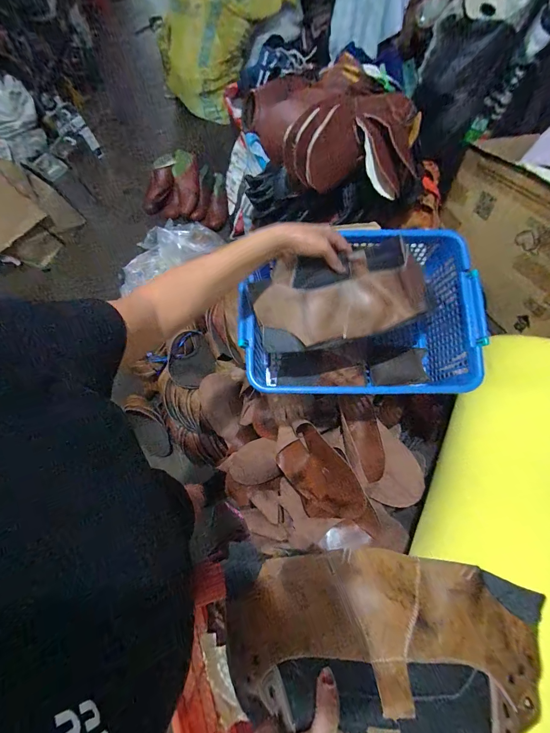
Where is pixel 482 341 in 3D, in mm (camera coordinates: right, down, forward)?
(370, -45, 565)

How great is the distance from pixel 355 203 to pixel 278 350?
52.4cm

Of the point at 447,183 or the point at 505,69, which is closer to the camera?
the point at 505,69

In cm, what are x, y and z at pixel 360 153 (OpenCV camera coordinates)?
(20.5, -50.8, 75.3)

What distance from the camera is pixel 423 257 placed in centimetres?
65.5

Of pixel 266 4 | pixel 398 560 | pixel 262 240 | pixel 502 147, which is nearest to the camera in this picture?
pixel 398 560

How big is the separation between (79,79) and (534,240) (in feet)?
6.90

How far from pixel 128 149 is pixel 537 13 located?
5.733ft

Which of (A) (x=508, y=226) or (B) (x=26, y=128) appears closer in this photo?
(A) (x=508, y=226)

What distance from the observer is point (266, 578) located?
353mm

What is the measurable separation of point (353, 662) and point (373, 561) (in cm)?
9.0

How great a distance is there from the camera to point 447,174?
3.140ft

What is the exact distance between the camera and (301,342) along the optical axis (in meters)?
0.55

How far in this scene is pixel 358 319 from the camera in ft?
1.73

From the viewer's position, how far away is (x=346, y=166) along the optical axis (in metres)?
0.78

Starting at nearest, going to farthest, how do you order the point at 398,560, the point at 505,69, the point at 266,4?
the point at 398,560 < the point at 505,69 < the point at 266,4

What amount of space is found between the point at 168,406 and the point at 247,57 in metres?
1.67

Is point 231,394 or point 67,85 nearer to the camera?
point 231,394

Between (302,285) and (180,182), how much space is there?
1247 millimetres

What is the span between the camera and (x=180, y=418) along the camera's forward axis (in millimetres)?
1134

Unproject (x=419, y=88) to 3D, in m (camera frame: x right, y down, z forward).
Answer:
(0.378, -0.728, 0.829)

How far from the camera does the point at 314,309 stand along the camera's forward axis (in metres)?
0.54

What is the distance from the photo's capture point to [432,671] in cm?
31.0
